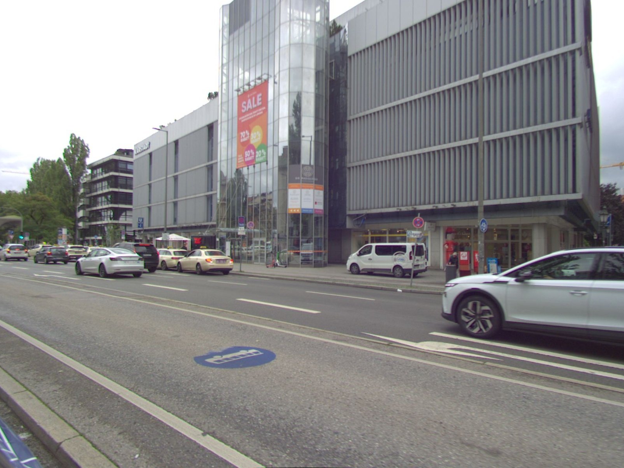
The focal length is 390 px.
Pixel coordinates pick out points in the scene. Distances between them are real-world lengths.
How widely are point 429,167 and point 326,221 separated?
9219 millimetres

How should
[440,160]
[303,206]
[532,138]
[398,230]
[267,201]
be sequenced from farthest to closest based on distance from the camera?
[398,230] > [267,201] > [303,206] > [440,160] > [532,138]

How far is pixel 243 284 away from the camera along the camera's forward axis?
15611 mm

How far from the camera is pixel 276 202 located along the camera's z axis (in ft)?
105

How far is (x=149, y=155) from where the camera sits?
7008 centimetres

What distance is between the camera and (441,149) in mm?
26798

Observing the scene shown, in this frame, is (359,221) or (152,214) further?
(152,214)

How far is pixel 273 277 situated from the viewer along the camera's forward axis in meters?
20.2

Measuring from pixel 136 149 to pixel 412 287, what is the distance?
238ft

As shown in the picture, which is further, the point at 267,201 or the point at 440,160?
the point at 267,201

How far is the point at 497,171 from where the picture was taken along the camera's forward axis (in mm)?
24687

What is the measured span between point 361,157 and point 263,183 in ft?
28.1

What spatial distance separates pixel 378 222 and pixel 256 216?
10.4 meters

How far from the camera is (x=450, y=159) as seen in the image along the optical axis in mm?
27086

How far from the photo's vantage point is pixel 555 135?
72.0 feet

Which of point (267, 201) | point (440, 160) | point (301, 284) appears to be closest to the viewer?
point (301, 284)

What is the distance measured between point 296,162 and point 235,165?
8.29 metres

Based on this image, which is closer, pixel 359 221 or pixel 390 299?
pixel 390 299

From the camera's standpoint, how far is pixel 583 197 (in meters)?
20.9

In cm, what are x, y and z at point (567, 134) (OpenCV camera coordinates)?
(1454, -551, 2243)

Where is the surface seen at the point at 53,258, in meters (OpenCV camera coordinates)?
(-21.03, 1.96, 31.26)

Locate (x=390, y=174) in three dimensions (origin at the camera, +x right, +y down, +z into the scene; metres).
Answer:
(6.13, -4.50, 30.56)

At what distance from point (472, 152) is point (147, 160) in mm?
60060
